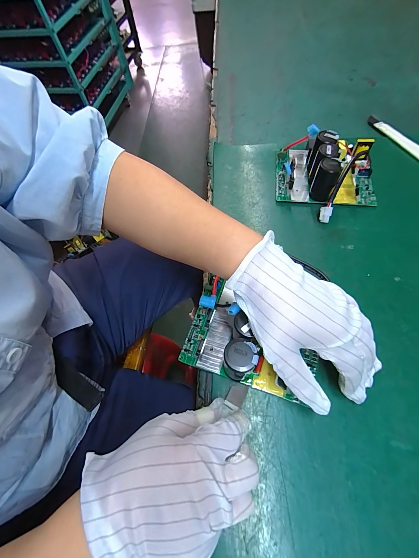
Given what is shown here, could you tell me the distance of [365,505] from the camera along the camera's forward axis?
0.676 feet

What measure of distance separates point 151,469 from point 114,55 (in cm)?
234.1

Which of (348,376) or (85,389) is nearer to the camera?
(348,376)

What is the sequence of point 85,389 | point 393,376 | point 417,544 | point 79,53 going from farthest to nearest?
point 79,53 → point 85,389 → point 393,376 → point 417,544

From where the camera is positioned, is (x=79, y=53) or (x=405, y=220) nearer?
(x=405, y=220)

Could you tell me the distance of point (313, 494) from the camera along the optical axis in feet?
0.70

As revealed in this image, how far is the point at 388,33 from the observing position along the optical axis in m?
0.65

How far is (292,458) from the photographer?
0.741 feet

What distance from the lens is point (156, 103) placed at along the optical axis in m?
2.02

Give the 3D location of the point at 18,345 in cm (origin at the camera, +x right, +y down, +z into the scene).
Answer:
(-15.6, 5.4, 20.6)

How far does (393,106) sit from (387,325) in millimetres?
449

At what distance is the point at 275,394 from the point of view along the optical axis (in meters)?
0.25

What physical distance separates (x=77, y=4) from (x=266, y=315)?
206.1 cm

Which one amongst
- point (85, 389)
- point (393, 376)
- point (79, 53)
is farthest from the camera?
point (79, 53)

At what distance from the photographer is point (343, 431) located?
232 mm

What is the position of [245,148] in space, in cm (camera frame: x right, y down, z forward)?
(6.4, -22.9, 44.1)

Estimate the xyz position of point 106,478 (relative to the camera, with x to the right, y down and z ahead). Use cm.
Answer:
(-7.3, 14.2, 17.8)

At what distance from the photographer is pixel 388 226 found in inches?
13.52

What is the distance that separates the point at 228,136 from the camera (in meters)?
0.47

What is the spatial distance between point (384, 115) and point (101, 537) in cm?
68.8

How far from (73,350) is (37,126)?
9.93 inches

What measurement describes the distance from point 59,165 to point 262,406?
0.28m

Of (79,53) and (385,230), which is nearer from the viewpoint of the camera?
(385,230)
